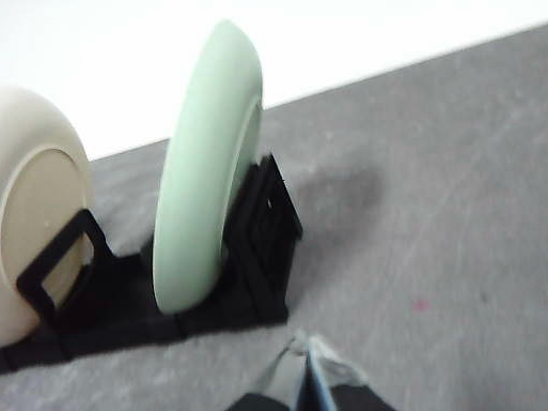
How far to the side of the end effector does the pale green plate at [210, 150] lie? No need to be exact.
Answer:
0.05 meters to the left
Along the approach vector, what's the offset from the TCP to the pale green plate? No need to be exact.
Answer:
0.14 meters
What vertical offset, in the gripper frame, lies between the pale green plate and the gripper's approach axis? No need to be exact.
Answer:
0.03 meters up
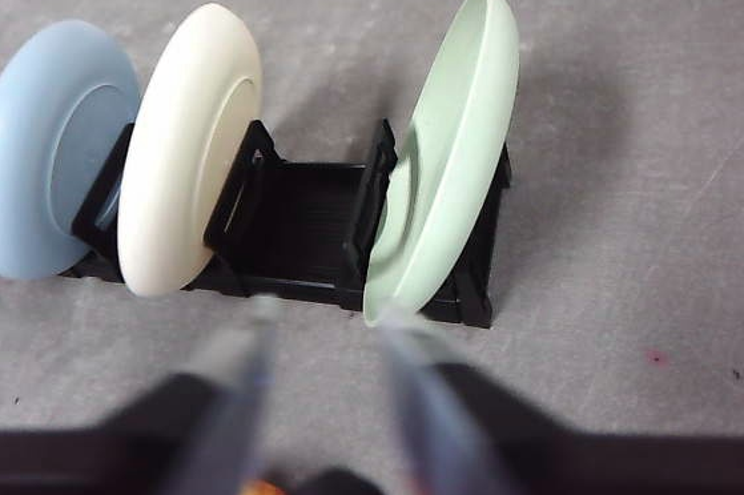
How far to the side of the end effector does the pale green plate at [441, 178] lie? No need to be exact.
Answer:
0.05 meters to the right
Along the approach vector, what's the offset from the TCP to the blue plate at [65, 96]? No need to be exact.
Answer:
0.29 meters
